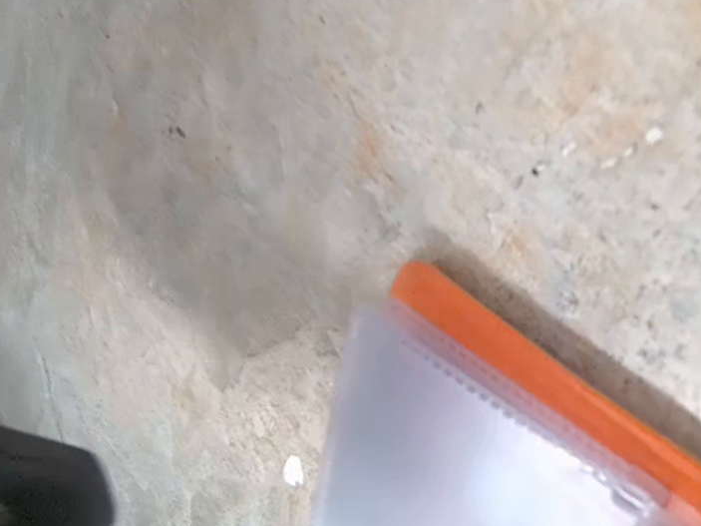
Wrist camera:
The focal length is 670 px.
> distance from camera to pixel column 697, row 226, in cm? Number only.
7.3
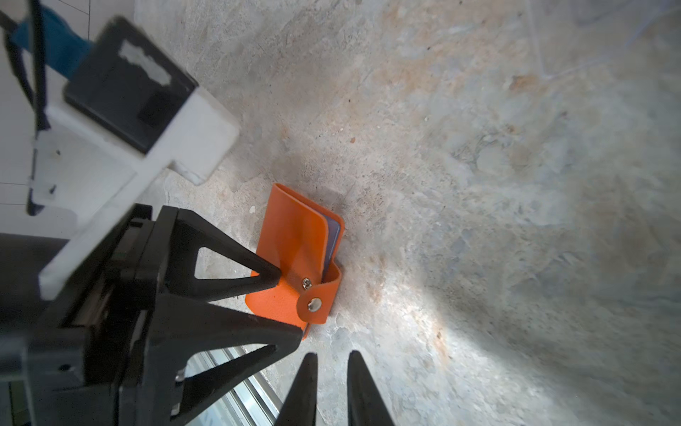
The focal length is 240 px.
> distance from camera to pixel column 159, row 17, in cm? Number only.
33.9
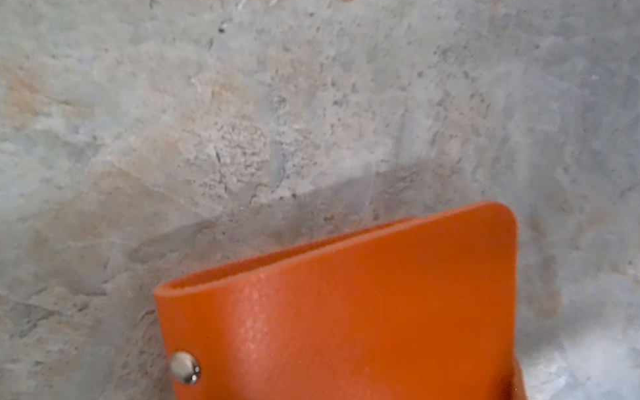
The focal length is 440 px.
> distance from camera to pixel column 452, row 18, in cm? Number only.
11.5
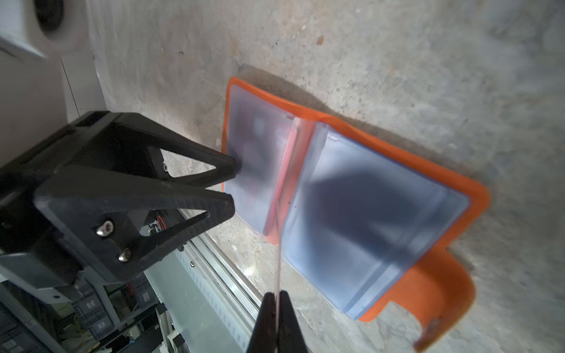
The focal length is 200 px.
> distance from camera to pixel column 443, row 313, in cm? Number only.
9.1
